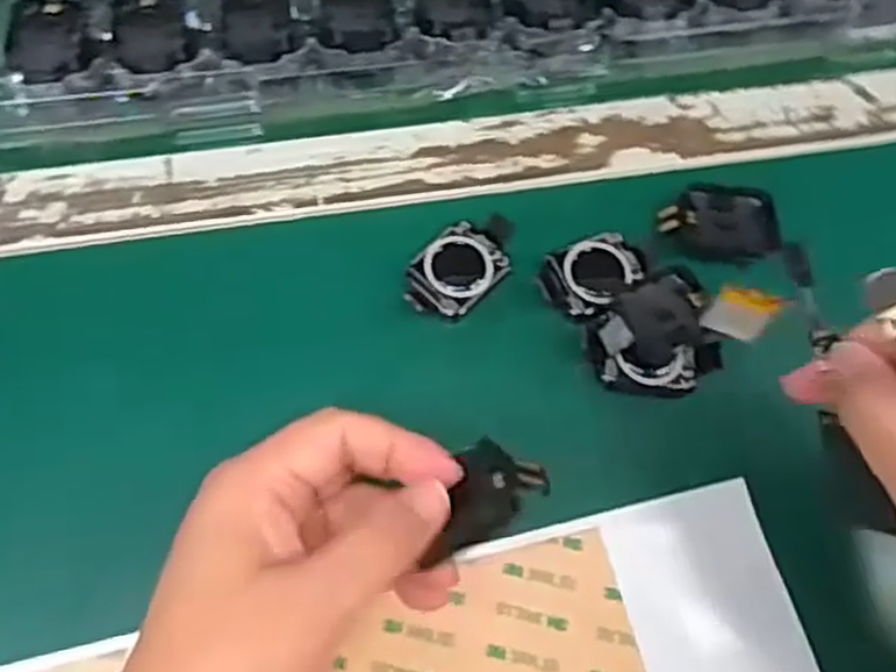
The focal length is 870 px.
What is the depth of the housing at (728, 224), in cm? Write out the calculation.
Opposite edges: (655, 219), (781, 230)
True span: about 5.5 cm
Span in pixels = sqrt((781 - 655)^2 + (230 - 219)^2) = 126 px
Depth = focal length * true span / span in pixels = 870 * 5.5 / 126 = 38.0 cm
